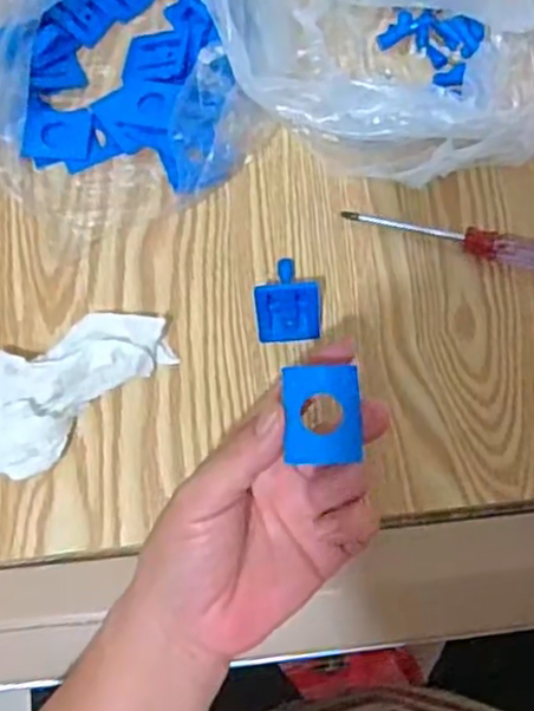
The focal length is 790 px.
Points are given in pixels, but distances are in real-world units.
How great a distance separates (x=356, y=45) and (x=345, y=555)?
33.1 cm

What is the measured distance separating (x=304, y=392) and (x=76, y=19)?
0.33 meters

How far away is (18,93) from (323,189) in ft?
0.62

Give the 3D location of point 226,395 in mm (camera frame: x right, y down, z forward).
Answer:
(-22, 22, 447)

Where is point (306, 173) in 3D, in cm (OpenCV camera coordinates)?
(2.6, -11.3, 48.7)

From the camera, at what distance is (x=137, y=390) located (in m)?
0.45

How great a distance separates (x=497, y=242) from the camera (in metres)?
0.45

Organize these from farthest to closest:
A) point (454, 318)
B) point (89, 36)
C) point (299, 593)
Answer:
point (89, 36)
point (454, 318)
point (299, 593)

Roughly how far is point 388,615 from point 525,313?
0.20 metres

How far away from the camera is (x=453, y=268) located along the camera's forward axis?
1.512 ft

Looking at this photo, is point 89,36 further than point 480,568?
Yes

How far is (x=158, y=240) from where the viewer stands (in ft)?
1.57

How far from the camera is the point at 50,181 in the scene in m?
0.49

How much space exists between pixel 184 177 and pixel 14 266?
0.11 metres

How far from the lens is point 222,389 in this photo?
44.7cm

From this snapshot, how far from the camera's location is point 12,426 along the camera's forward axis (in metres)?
0.43

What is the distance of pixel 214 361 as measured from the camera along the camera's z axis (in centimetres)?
45.2

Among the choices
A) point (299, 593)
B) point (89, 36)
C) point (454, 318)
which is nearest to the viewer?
point (299, 593)

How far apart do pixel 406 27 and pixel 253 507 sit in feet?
1.11

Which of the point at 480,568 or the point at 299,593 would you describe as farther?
the point at 480,568

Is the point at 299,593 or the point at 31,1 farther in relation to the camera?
the point at 31,1

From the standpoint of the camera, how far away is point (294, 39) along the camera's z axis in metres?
0.49

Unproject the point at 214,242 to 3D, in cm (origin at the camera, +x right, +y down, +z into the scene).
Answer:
(-3.0, -6.8, 47.4)
